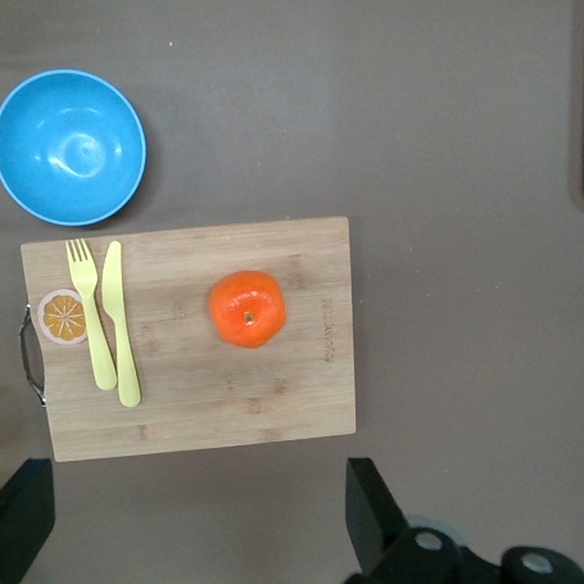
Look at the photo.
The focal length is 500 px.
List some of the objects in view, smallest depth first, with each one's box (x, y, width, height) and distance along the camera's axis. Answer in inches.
- yellow fork: [65, 239, 53, 151]; 19.4 in
- yellow knife: [101, 240, 40, 167]; 19.6 in
- orange slice: [37, 289, 49, 56]; 19.7 in
- wooden cutting board: [22, 217, 334, 244]; 20.7 in

